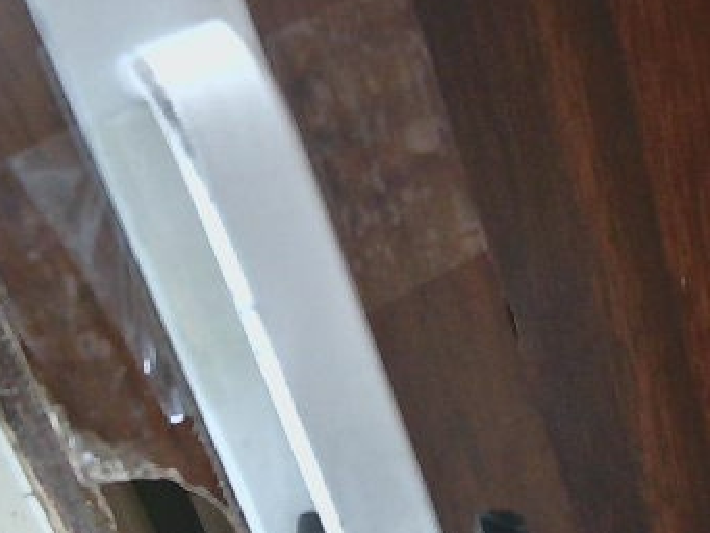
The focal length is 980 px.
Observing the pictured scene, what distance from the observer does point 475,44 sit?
214mm

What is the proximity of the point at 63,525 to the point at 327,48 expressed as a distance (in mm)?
113

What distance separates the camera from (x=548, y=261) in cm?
22.7

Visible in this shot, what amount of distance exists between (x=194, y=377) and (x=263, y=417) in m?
0.012

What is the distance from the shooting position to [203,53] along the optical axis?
4.87 inches

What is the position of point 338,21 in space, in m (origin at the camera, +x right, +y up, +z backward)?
(-0.003, 0.051, -0.204)

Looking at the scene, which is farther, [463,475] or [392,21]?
[463,475]

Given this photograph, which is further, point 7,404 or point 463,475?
point 463,475

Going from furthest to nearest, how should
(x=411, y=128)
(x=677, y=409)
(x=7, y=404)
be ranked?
(x=677, y=409) → (x=411, y=128) → (x=7, y=404)

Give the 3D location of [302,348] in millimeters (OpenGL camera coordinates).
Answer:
(-7, -11, -125)

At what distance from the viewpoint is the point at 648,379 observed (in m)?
0.241

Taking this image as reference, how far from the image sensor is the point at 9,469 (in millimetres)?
200

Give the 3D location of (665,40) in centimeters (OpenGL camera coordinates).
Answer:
(7.2, 5.2, -22.8)

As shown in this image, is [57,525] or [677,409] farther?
[677,409]

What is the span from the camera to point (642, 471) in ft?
0.801

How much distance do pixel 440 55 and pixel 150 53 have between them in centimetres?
9.9

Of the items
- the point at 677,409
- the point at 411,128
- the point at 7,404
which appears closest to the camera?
the point at 7,404

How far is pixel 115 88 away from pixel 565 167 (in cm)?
11.8

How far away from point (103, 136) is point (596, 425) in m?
0.148

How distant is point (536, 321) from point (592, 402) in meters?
0.027

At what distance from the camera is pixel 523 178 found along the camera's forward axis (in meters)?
0.222

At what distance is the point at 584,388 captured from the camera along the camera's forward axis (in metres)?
0.236

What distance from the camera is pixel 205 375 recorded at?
149 millimetres
